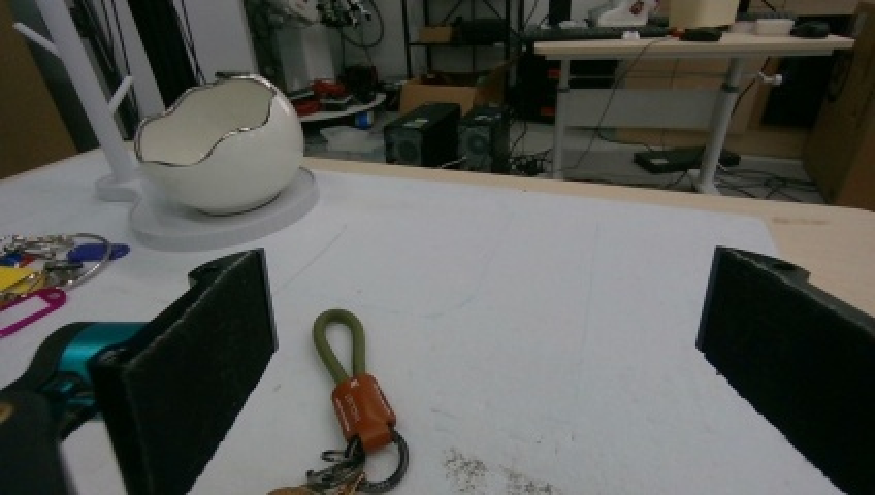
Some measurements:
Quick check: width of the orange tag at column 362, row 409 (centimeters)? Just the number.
2.3
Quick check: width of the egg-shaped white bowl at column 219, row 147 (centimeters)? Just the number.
12.6
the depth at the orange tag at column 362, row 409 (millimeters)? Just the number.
205
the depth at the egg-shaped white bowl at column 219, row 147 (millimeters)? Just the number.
336
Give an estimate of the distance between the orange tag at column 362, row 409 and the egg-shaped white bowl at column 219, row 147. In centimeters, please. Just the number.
23.6
